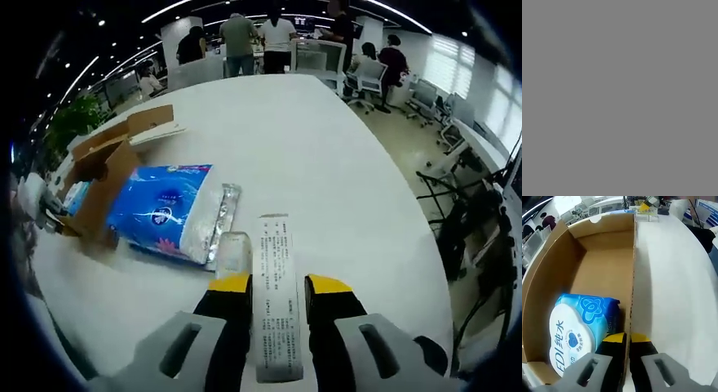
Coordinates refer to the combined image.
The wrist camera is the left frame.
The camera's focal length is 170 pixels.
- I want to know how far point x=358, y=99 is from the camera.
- 2.367 meters
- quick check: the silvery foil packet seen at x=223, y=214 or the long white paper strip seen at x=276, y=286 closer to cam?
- The long white paper strip
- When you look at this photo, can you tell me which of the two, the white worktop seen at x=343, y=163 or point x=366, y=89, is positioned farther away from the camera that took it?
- Point x=366, y=89
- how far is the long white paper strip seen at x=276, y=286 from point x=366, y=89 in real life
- 2.935 meters
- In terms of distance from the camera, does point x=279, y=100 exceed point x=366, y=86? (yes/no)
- No
